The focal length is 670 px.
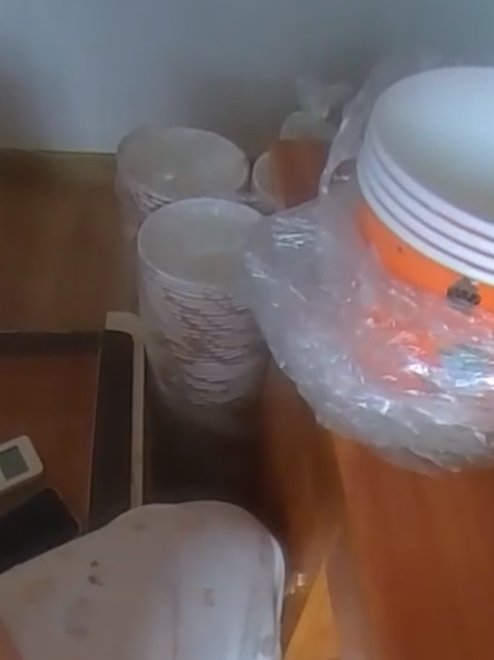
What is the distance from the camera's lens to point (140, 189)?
2.838 feet

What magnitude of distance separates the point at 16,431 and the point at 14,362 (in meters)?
0.113

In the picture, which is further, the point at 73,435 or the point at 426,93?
the point at 73,435

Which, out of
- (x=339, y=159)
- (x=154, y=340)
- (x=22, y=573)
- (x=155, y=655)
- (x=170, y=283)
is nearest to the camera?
(x=339, y=159)

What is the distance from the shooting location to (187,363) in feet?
2.730

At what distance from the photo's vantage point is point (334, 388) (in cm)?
36.5

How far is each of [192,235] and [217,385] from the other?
0.190 metres

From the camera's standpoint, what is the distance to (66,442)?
75.7 cm

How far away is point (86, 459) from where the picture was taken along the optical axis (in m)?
0.754

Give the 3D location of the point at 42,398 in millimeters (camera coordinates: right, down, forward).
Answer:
(-246, 82, 796)

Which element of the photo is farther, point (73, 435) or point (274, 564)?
point (73, 435)

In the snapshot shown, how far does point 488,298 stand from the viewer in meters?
0.304

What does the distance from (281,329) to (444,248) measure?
0.362ft

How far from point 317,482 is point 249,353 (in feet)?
0.775

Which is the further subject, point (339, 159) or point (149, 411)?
point (149, 411)

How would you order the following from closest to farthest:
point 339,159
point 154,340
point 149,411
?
point 339,159 < point 154,340 < point 149,411

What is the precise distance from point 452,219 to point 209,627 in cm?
39.9

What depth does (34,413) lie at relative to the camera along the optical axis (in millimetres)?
776

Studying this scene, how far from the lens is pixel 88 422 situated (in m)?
0.773

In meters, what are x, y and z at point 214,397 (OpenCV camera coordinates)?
(-0.042, 0.088, 0.876)

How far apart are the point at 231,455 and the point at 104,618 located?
48.2 centimetres

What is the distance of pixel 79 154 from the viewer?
1749mm

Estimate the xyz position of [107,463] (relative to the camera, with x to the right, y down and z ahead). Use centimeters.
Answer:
(-18.5, 17.7, 87.6)
